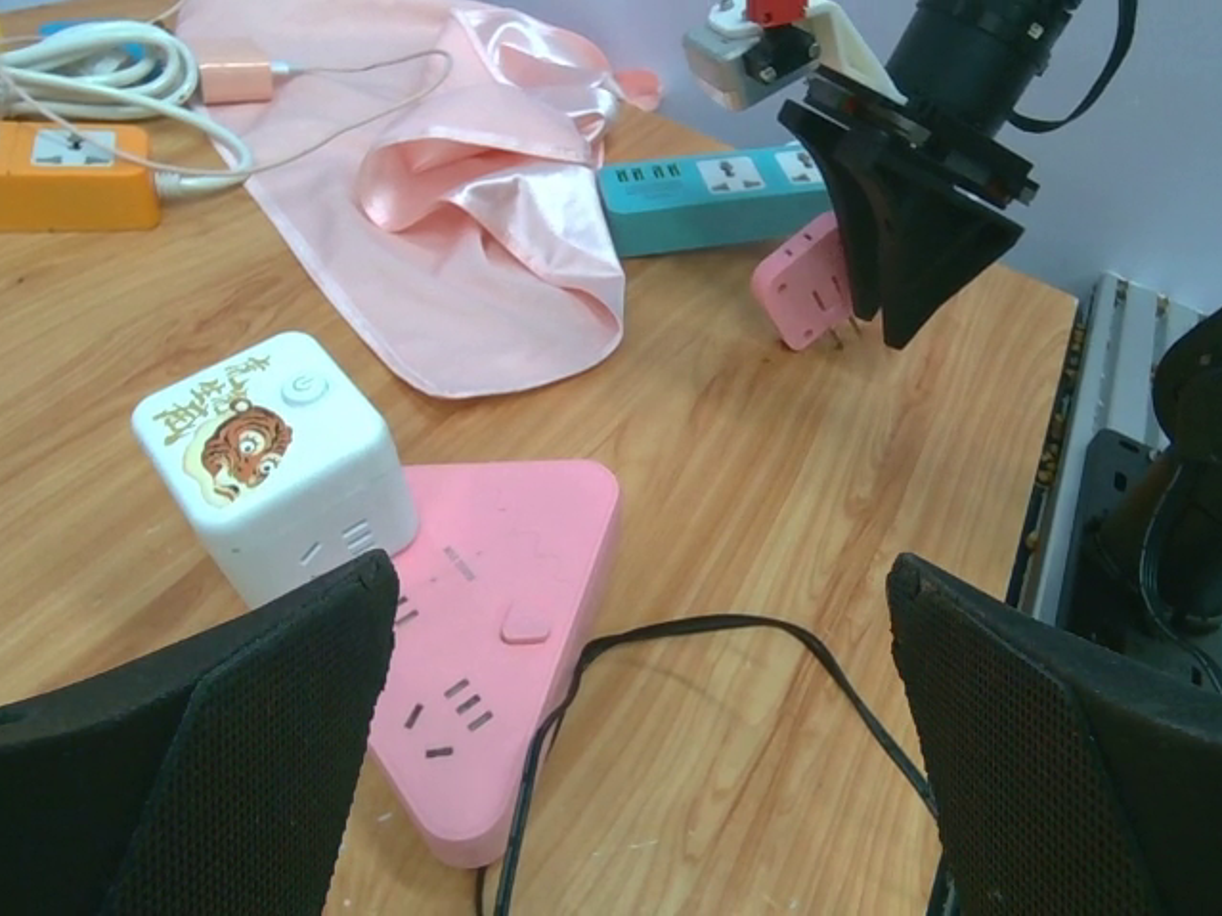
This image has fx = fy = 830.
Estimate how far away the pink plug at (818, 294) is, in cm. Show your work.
True span ≈ 5.4 cm
Edges: (785, 241), (837, 325)
Span in pixels = √((837 - 785)² + (325 - 241)²) = 99 px
Distance = focal length × true span / span in pixels = 830 × 5.4 / 99 = 45.3 cm
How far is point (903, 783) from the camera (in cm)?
29.1
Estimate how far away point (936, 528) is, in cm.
38.3
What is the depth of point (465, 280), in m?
0.43
